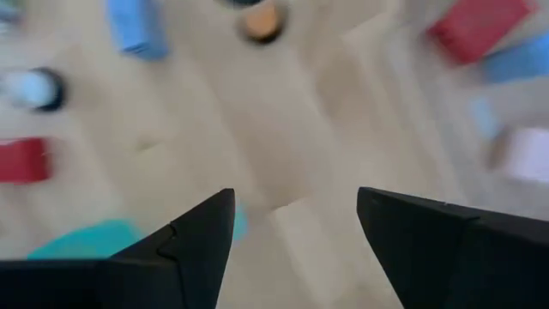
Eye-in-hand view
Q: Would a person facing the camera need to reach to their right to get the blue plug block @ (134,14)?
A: yes
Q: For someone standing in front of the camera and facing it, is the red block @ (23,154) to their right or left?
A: right
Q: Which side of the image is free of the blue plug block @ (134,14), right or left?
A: right
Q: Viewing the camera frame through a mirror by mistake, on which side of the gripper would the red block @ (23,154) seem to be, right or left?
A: right
